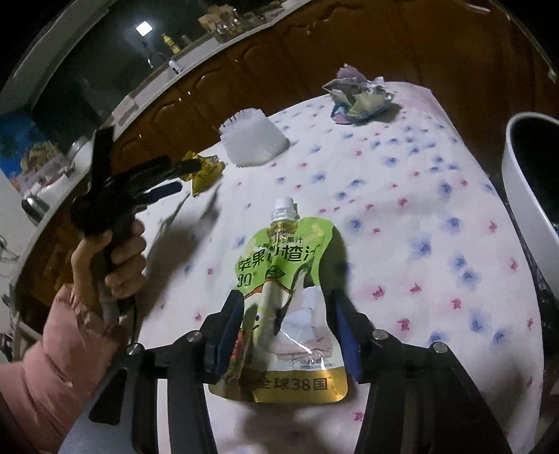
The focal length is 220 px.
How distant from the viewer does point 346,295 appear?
0.117 metres

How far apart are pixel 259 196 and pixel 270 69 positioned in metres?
1.343

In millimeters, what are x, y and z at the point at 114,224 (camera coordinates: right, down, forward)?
(-169, -15, 165)

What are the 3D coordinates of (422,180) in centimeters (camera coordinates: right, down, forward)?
(9.9, -4.2, 12.7)

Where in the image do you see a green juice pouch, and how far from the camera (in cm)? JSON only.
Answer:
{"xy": [286, 290], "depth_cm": 11.2}

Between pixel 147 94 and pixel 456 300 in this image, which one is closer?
pixel 456 300

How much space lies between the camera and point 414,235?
0.114m

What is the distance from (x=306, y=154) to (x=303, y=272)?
0.153 meters

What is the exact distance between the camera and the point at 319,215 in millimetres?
160

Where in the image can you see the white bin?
[524, 195]

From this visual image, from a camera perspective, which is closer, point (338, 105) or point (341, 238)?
point (341, 238)

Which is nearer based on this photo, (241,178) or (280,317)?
(280,317)

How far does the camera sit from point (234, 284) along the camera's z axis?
0.163 meters

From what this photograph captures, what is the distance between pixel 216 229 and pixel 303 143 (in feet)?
0.464

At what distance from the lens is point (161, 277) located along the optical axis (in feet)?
0.742

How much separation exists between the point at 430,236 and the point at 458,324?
0.182ft

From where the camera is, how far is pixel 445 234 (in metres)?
0.102

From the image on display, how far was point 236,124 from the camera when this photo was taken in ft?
0.762

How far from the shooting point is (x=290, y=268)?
11.8 cm
